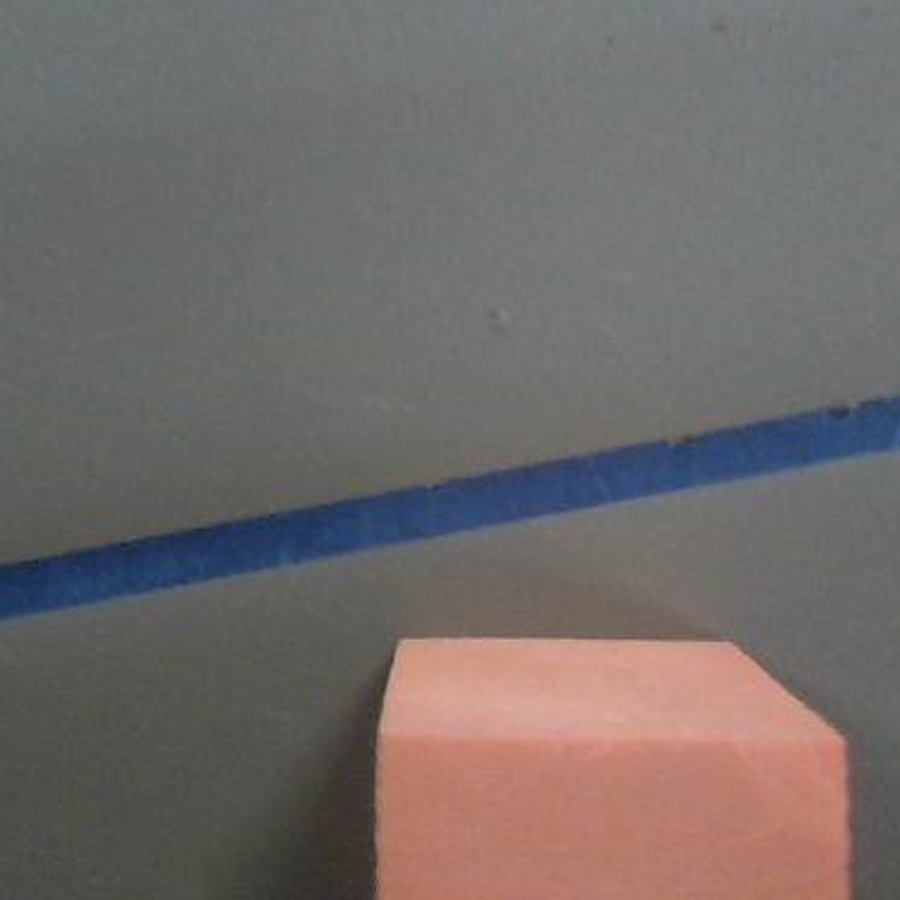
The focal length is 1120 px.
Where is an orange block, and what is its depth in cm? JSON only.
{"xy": [551, 768], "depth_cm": 14.6}
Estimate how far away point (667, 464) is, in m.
0.21
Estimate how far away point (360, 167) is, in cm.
21.3
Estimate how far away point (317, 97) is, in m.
0.21
